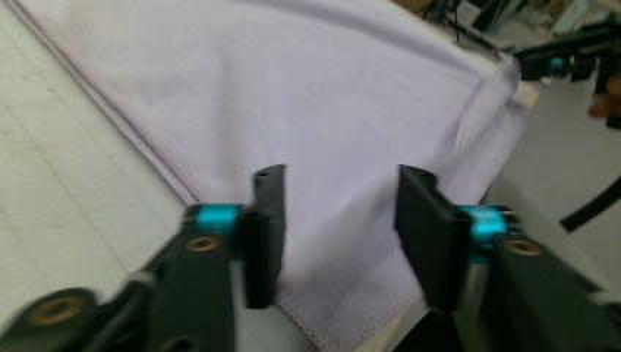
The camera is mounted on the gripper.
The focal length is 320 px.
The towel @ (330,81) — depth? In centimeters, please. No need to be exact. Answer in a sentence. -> The distance between the lens and the towel @ (330,81) is 25 cm.
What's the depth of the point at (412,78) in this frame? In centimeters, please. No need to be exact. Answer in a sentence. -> The distance from the camera to the point at (412,78) is 31 cm.
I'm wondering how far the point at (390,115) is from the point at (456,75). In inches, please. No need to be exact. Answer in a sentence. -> From the point at (456,75) to the point at (390,115) it is 6 in.
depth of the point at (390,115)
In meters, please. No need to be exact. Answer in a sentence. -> From the lens, the point at (390,115) is about 0.25 m away.
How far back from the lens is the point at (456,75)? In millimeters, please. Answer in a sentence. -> The point at (456,75) lies at roughly 348 mm from the camera.
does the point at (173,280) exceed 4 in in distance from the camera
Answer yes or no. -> no
